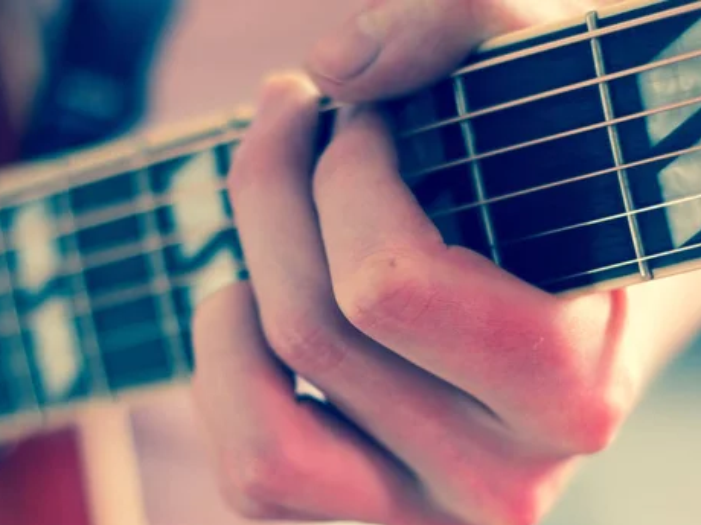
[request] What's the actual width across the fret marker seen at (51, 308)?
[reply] 0.4 inches
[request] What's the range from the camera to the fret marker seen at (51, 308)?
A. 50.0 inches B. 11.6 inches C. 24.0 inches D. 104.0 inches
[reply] B. 11.6 inches
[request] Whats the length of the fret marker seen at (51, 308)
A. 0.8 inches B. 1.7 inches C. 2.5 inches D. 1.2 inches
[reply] B. 1.7 inches
